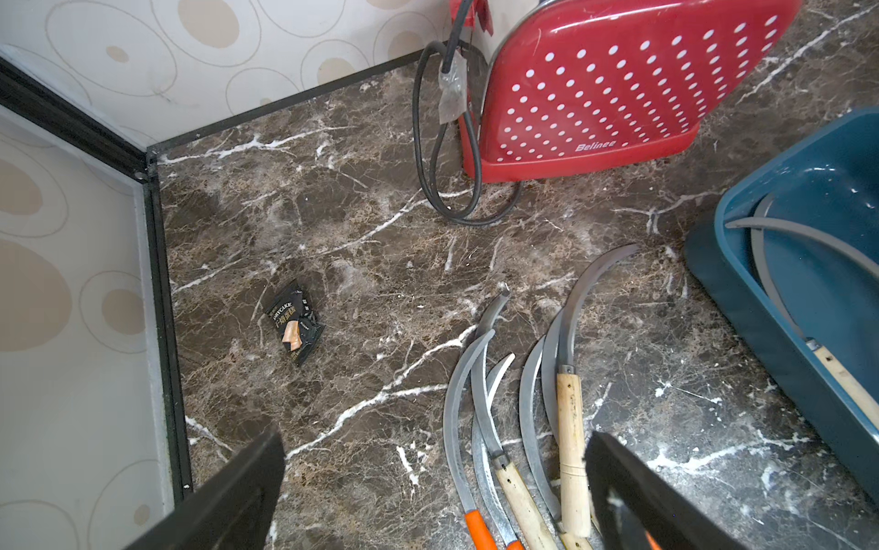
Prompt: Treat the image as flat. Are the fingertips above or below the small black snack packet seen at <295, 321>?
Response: The fingertips appear below the small black snack packet seen at <295, 321> in the image.

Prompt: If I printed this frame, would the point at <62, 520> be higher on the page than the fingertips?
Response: No.

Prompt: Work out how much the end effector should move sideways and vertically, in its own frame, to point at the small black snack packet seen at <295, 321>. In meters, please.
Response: The gripper should go 0.156 meters to the left and 0.111 meters down.

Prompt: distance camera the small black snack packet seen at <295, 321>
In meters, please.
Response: Approximately 0.343 meters.

